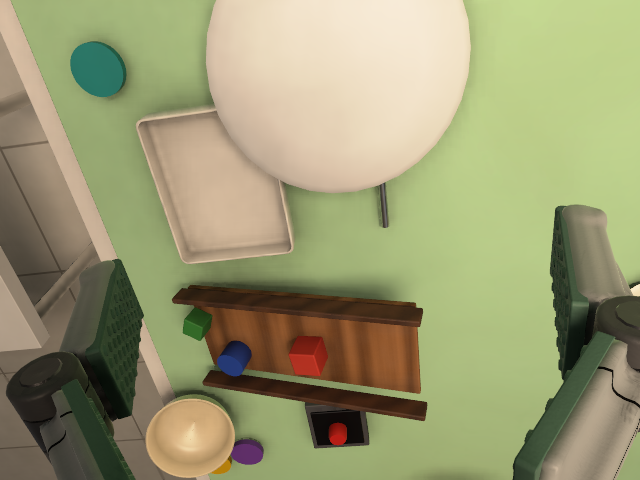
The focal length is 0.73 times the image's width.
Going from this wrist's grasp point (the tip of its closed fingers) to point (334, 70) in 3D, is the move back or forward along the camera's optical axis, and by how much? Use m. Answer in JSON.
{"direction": "forward", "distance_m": 0.296}

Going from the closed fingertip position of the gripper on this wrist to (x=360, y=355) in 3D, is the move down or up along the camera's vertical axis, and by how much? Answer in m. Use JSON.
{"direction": "down", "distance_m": 0.136}

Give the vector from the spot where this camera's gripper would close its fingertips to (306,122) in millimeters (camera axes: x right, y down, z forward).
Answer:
(-18, -125, 316)

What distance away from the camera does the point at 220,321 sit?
641mm

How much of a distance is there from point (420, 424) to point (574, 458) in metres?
0.74

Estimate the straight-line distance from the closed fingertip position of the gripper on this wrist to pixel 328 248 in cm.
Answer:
44.4

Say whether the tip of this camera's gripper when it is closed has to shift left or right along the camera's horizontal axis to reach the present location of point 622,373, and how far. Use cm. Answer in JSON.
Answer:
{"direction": "right", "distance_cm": 5.4}

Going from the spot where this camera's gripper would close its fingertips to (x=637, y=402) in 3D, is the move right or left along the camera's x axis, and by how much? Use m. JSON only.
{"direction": "right", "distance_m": 0.055}

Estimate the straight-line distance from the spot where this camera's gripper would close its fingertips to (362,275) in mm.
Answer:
467

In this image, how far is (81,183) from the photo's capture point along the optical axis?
578mm

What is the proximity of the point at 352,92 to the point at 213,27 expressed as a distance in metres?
0.14

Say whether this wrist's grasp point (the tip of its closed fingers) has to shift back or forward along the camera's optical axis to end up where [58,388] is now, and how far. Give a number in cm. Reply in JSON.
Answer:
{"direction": "back", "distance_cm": 5.1}

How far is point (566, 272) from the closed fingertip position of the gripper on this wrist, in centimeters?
7.0

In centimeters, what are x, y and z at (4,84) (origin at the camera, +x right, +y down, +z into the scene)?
(-83.7, -41.2, 125.8)

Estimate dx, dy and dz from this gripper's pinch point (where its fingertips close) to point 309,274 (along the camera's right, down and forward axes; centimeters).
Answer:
(-1.8, 3.7, 46.5)

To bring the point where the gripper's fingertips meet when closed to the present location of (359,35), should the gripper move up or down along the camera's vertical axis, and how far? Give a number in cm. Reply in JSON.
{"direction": "up", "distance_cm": 19.9}

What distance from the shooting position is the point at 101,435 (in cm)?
9.2

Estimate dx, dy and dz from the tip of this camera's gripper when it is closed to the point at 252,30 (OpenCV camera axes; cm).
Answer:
(-6.6, -19.9, 27.5)

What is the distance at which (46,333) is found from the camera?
1.09 meters

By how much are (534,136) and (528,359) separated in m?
0.33
